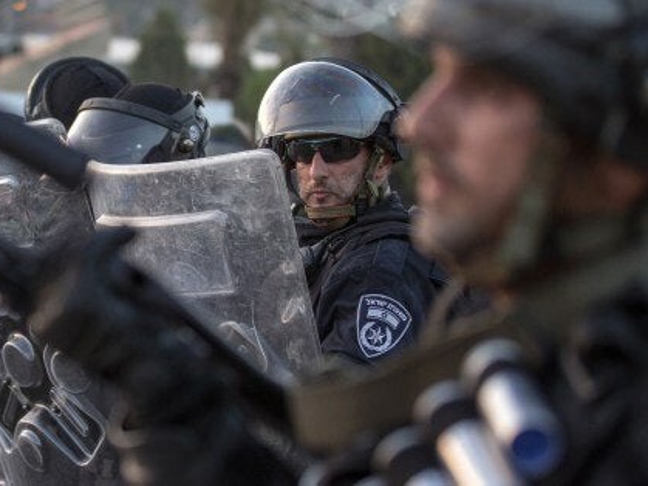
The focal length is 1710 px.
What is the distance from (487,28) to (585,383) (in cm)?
38

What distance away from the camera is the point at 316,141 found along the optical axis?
509cm

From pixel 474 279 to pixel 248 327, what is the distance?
1.71 meters

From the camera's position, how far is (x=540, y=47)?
1744 millimetres

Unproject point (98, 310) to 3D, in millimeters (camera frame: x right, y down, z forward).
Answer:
(-264, 79, 1992)

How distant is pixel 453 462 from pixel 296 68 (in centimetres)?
359

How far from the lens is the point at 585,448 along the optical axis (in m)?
1.68

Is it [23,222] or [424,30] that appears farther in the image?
[23,222]

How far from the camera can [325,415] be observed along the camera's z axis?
6.91ft

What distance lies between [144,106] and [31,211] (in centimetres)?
140

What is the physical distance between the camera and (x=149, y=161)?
16.7 feet

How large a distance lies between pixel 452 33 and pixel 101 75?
4559 mm

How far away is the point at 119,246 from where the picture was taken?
6.83ft

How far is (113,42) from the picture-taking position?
3799cm

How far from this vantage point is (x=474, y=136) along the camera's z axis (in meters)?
1.83

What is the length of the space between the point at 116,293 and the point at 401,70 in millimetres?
15124

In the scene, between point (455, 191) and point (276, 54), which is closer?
point (455, 191)

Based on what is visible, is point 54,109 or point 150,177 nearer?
point 150,177

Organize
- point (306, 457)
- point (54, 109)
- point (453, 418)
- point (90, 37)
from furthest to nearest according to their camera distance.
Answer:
point (90, 37), point (54, 109), point (306, 457), point (453, 418)

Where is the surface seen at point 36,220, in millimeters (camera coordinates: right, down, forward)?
(-655, -51, 3872)

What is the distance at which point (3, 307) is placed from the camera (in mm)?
2253

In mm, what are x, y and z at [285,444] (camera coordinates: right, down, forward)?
(-53, 279, 2355)

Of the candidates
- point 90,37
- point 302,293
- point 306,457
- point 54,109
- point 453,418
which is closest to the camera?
point 453,418
